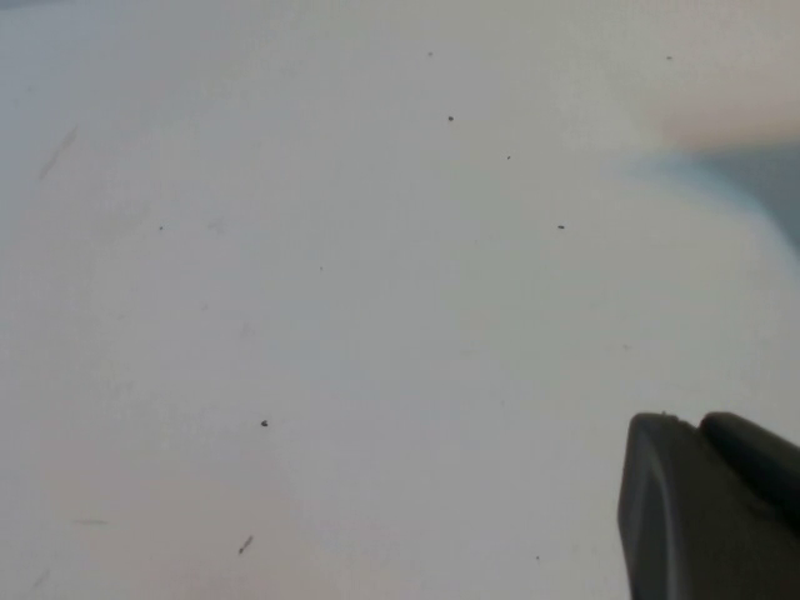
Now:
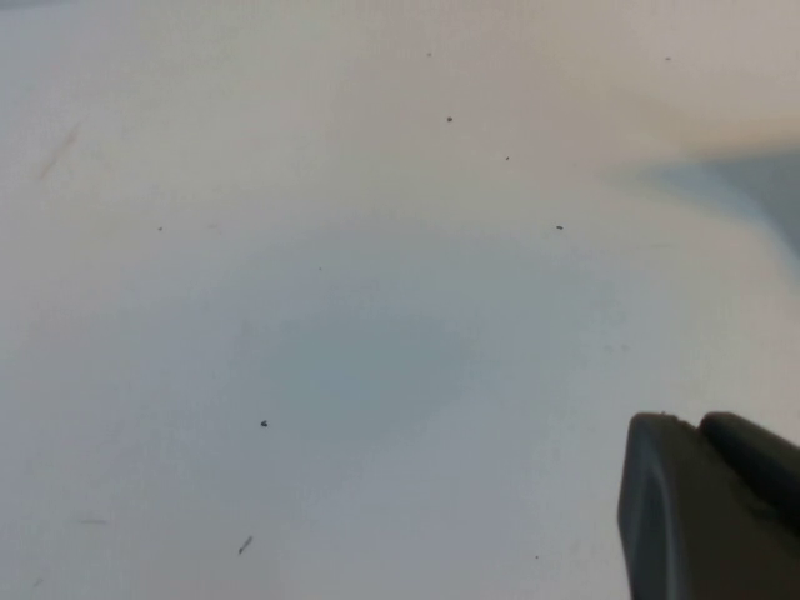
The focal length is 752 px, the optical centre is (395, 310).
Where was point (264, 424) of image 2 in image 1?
[264, 424]
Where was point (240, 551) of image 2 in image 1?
[240, 552]
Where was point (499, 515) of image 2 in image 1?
[499, 515]
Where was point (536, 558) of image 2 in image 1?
[537, 557]
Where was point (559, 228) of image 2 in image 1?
[560, 227]
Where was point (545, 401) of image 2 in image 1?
[546, 401]
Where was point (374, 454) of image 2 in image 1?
[374, 454]
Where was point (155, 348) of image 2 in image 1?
[155, 348]
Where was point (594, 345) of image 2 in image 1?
[595, 344]
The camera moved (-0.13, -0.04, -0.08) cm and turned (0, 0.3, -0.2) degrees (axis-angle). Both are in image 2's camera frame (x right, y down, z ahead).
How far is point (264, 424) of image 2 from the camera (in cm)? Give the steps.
In image 1: (264, 424)
Lens distortion: small
Corrected for the turn = (264, 424) rotated by (0, -0.3, 0.2) degrees = (260, 424)
Parallax in x = 260 - 264 = -4 px, too small to triangulate
Depth by eye ≈ 28.3 cm
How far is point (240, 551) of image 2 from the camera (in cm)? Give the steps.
In image 1: (240, 552)
Lens distortion: small
Corrected for the turn = (240, 552) rotated by (0, -0.3, 0.2) degrees = (235, 552)
Parallax in x = 235 - 240 = -5 px, too small to triangulate
Depth by eye ≈ 24.9 cm
